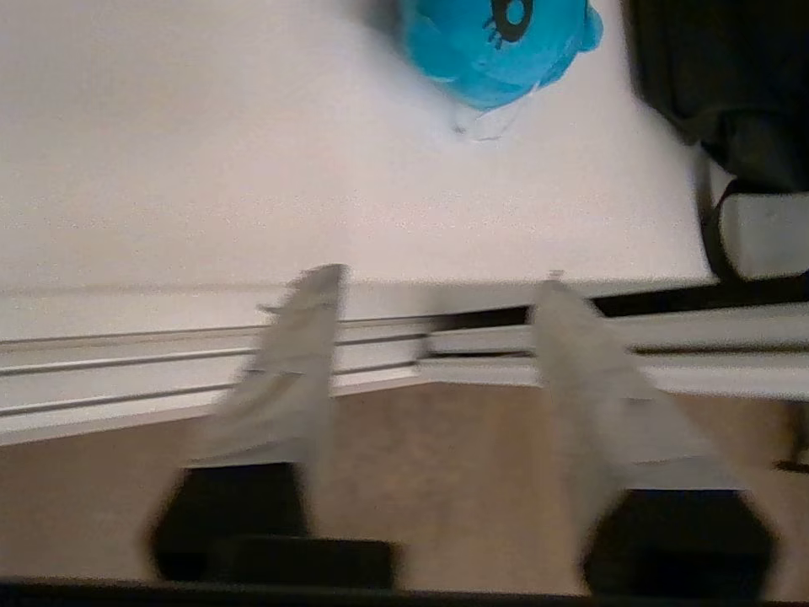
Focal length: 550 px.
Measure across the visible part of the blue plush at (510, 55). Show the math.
Actual size: about 8.7 cm
Opposite edges: (409, 55), (575, 55)
Size in the image = 575 - 409 = 166 px
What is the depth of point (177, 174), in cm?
21.6
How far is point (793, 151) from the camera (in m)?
0.405
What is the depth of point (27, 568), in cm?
58.4
